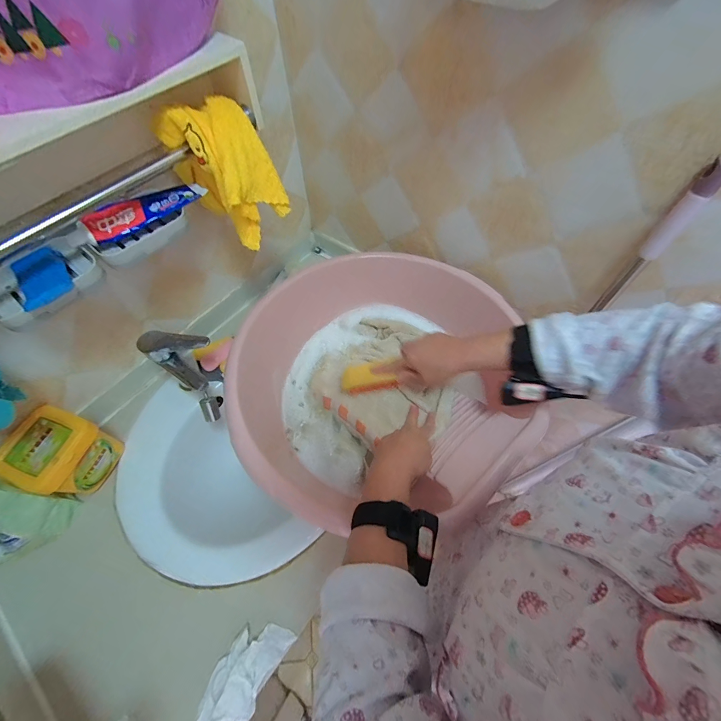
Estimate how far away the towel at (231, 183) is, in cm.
49.1
